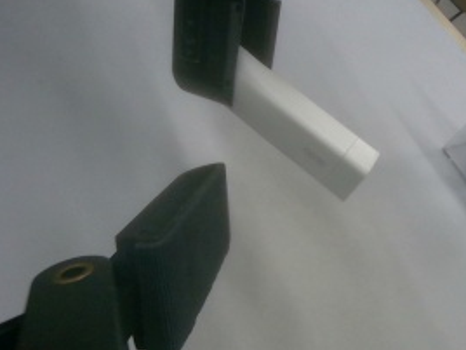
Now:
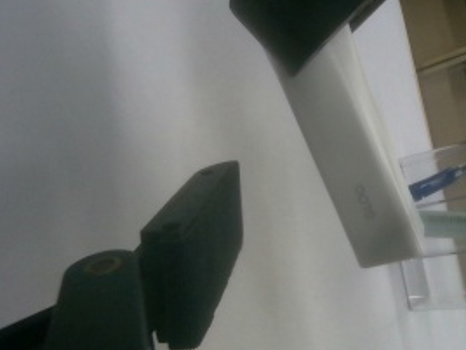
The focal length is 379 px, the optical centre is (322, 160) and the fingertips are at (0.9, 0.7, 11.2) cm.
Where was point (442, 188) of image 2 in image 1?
out of view
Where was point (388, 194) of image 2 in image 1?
[328, 148]
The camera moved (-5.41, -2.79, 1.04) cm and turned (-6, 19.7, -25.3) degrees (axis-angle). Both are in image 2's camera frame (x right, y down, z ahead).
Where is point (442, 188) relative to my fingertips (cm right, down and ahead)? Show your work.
Same point in image 1: out of view, so can't triangulate
Depth by eye ~ 30.3 cm
Right of the camera = (x - centre x) * depth / focal length = (442 - 322) * 30.3 / 379 = 9.6 cm
Down from the camera = (y - centre y) * depth / focal length = (188 - 160) * 30.3 / 379 = 2.2 cm
From the fingertips = (right, down, depth) - fingertips = (9.6, 2.2, 30.3) - (0.9, 0.7, 11.2) = (8.7, 1.5, 19.1) cm
Is that point where the fingertips would close? no
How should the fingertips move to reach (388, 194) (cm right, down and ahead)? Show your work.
Same point in image 1: (328, 148)
Lens distortion: small
Corrected for the turn = (328, 148) rotated by (6, -19.7, 25.3) degrees = (211, 81)
Shift in x = 211 - 388 = -177 px
Pixels from centre = 211 - 322 = -111 px
Depth = (focal length * move right - pixels from centre * move ahead) / shift = (379 * (-5.41) - (-111) * 1.04) / (-177) = (-2050.39 - (-115.44)) / (-177) = -1934.95 / (-177) = 10.9 cm
Right of the camera = (x - centre x) * depth / focal length = (388 - 322) * 10.9 / 379 = 1.9 cm
Down from the camera = (y - centre y) * depth / focal length = (194 - 160) * 10.9 / 379 = 1.0 cm
From the fingertips = (right, down, depth) - fingertips = (1.9, 1.0, 10.9) - (0.9, 0.7, 11.2) = (1.0, 0.3, -0.3) cm
Is that point where the fingertips would close? yes
